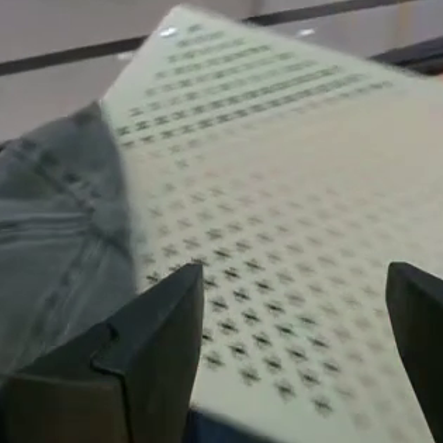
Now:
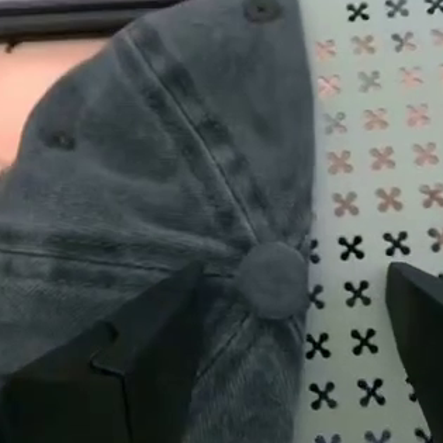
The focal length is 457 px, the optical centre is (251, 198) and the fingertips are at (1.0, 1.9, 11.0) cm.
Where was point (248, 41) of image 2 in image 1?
[79, 134]
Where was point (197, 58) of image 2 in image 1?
[56, 146]
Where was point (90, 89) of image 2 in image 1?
out of view
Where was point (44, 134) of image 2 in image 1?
out of view
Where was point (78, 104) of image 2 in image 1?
out of view
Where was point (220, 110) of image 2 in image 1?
[72, 168]
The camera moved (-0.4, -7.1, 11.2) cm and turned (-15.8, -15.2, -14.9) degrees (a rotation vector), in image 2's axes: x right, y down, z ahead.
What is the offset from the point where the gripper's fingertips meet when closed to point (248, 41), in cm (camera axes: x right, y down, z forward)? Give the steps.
Same point in image 1: (79, 134)
Lens distortion: small
Without the rotation = (79, 134) rotated by (15.8, 15.2, 14.9) degrees = (237, -24)
Parallax in y = -24 - 41 = -65 px
Pixels from centre = -24 - 198 = -222 px
Depth = (focal length * move down - pixels from centre * move ahead) / parallax = (457 * (-7.1) - (-222) * 11.2) / (-65) = (-3244.7 - (-2486.4)) / (-65) = -758.3 / (-65) = 11.7 cm
Right of the camera = (x - centre x) * depth / focal length = (248 - 251) * 11.7 / 457 = -0.1 cm
Down from the camera = (y - centre y) * depth / focal length = (41 - 198) * 11.7 / 457 = -4.0 cm
Offset = (right, down, depth) - fingertips = (-0.1, -4.0, 11.7) - (1.0, 1.9, 11.0) = (-1.1, -5.9, 0.7) cm
Between the fingers? no
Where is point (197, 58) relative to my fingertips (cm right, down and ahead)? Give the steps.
Same point in image 1: (56, 146)
Lens distortion: small
Without the rotation = (56, 146) rotated by (15.8, 15.2, 14.9) degrees = (213, -15)
Parallax in y = -15 - 58 = -73 px
Pixels from centre = -15 - 198 = -213 px
Depth = (focal length * move down - pixels from centre * move ahead) / parallax = (457 * (-7.1) - (-213) * 11.2) / (-73) = (-3244.7 - (-2385.6)) / (-73) = -859.1 / (-73) = 11.8 cm
Right of the camera = (x - centre x) * depth / focal length = (197 - 251) * 11.8 / 457 = -1.4 cm
Down from the camera = (y - centre y) * depth / focal length = (58 - 198) * 11.8 / 457 = -3.6 cm
Offset = (right, down, depth) - fingertips = (-1.4, -3.6, 11.8) - (1.0, 1.9, 11.0) = (-2.4, -5.5, 0.8) cm
Between the fingers? no
